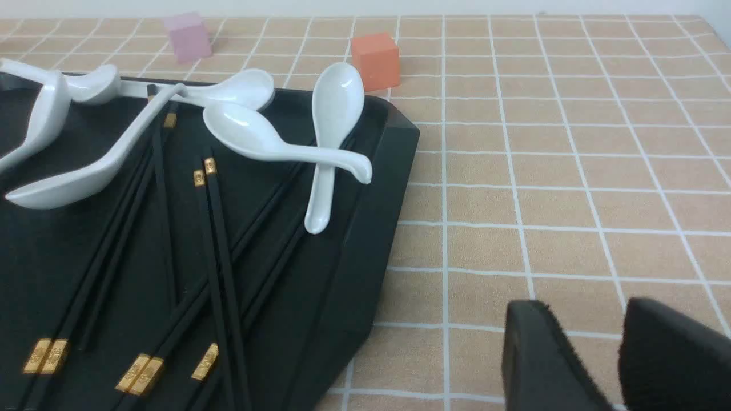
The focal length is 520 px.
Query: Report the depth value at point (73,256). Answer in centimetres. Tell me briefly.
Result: The camera is separated from point (73,256) by 32.9 cm.
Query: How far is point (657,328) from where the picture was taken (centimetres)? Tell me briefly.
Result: Judging by eye, point (657,328) is 9.5 cm from the camera.
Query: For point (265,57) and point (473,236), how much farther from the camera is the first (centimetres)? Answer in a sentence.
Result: The difference in camera distance, point (265,57) minus point (473,236), is 19.6 cm.
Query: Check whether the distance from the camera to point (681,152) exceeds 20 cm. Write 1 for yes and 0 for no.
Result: 1
